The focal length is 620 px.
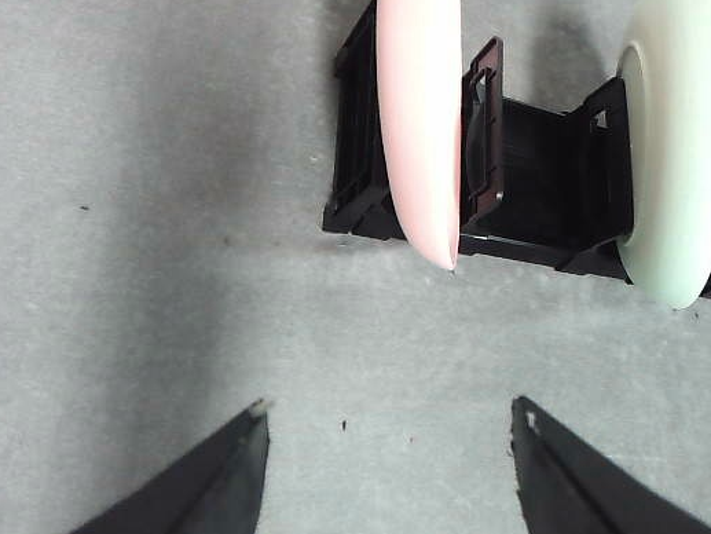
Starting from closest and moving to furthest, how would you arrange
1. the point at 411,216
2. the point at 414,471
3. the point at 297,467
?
the point at 411,216 < the point at 297,467 < the point at 414,471

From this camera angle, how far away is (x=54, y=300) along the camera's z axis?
0.321m

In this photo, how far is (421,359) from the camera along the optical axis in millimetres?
381

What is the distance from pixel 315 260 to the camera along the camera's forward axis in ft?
1.226

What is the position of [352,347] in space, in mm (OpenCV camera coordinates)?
(-2, 47, 368)

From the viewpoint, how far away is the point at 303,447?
343mm

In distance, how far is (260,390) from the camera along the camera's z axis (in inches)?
13.53

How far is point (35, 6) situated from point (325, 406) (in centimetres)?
27.3

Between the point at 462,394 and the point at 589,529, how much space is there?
0.307 meters

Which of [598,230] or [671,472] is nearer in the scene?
[598,230]

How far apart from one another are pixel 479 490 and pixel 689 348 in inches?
8.21

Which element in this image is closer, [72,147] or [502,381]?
[72,147]

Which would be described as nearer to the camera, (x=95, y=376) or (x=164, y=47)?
(x=95, y=376)

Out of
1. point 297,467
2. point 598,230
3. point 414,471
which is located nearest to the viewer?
point 297,467

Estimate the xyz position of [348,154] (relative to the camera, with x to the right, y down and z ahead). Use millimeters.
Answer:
(-4, -67, 373)

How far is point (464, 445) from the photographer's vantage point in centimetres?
37.6

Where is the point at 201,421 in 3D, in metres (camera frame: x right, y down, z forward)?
(-0.079, 0.080, 0.329)

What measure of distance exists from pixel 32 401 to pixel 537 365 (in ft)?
0.953

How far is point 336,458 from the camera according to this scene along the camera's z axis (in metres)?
0.348

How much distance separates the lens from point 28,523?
0.962 feet

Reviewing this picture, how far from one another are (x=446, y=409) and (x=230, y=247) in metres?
0.161

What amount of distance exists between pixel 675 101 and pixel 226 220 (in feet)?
0.803

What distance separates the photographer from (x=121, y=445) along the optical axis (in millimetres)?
314
